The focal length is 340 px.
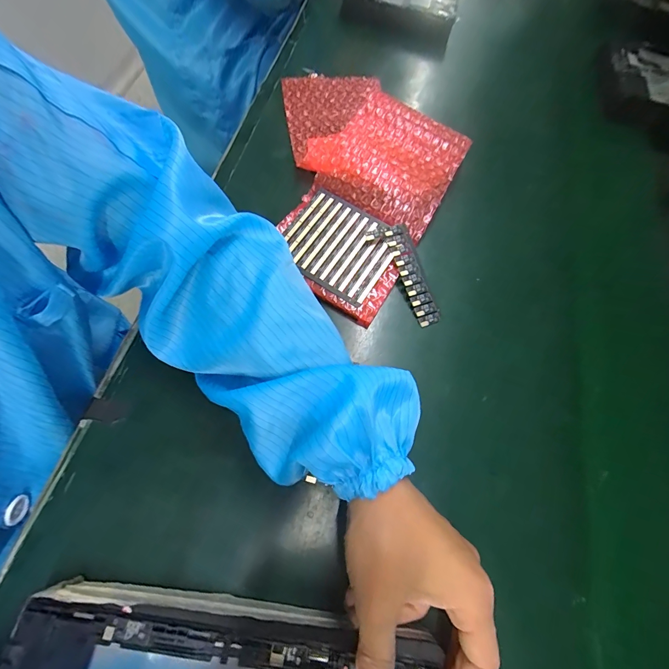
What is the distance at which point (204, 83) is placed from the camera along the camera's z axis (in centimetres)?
56.4

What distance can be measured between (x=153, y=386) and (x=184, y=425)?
0.041 metres

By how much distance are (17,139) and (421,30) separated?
0.531 meters

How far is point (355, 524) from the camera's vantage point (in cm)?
18.8

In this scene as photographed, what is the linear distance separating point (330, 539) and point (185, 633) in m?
0.098

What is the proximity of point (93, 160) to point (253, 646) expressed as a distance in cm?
28.0

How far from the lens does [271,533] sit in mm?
240

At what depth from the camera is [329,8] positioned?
0.488m

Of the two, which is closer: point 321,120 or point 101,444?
point 101,444

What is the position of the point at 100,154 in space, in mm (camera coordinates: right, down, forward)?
(-125, -96, 182)

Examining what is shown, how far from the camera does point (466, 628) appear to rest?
0.175 m

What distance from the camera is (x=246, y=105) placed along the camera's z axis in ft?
1.888

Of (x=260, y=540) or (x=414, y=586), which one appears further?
(x=260, y=540)

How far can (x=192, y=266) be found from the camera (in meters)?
0.238

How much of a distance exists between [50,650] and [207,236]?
24.7 cm

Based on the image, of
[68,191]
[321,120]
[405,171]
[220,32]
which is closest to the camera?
[68,191]

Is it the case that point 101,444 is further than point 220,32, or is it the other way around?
point 220,32

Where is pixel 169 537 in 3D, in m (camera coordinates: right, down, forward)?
(-0.114, 0.140, 0.234)

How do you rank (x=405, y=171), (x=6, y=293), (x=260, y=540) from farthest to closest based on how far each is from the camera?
(x=405, y=171)
(x=260, y=540)
(x=6, y=293)

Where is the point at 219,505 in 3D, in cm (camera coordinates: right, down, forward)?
(-8.3, 12.2, 24.3)

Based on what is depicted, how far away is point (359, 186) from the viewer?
332mm

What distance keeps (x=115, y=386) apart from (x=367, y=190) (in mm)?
281

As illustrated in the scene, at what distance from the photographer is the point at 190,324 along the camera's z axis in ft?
0.798
